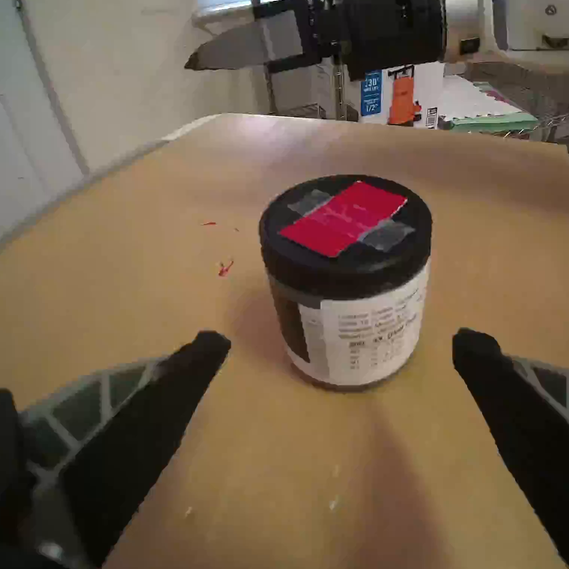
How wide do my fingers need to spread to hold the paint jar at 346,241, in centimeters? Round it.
Something like 6 centimeters.
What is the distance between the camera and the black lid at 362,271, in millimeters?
Its depth is about 124 millimeters.
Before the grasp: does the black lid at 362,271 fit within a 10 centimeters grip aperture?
yes
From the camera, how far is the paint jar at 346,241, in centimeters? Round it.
13 centimeters or so.
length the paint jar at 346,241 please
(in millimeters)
Approximately 98 millimeters.
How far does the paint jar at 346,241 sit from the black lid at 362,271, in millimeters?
About 16 millimeters apart.
